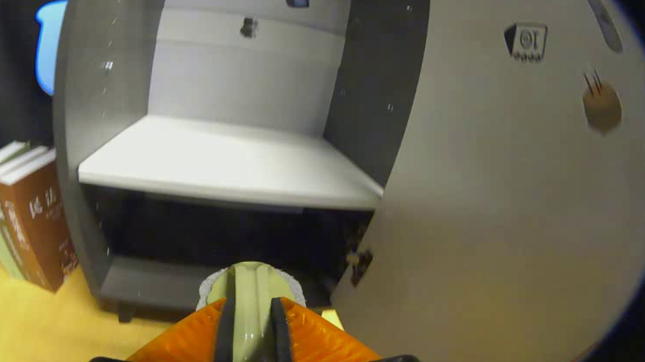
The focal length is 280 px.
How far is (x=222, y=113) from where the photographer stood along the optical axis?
0.494 meters

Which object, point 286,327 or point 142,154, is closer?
point 286,327

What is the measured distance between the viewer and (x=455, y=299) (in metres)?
0.209

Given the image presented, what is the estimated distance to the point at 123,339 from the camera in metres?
0.284

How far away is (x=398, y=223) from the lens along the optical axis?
30.4 centimetres

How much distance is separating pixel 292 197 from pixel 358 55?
1.050 ft

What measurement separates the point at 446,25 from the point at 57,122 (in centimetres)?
40.2

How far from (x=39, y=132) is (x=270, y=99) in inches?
23.90

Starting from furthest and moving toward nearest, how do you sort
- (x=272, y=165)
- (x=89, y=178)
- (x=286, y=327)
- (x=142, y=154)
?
(x=272, y=165), (x=142, y=154), (x=89, y=178), (x=286, y=327)

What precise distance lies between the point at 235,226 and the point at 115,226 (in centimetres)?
22.0

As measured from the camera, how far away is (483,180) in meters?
0.205

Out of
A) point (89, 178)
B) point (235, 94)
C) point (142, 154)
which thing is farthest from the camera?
point (235, 94)

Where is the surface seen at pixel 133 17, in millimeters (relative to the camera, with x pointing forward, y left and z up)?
(248, 237, 256)

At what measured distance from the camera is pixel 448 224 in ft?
0.778

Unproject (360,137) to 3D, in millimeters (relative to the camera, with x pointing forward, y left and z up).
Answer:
(429, -61, 75)

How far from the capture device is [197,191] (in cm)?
25.7

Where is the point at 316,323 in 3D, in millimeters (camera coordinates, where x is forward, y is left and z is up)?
(112, -2, -73)

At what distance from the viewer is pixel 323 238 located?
1.517 feet

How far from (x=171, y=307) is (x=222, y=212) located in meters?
0.265

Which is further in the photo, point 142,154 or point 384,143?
point 384,143

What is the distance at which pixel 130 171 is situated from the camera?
0.769 feet

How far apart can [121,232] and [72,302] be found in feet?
0.643

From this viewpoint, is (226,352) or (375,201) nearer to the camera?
(226,352)
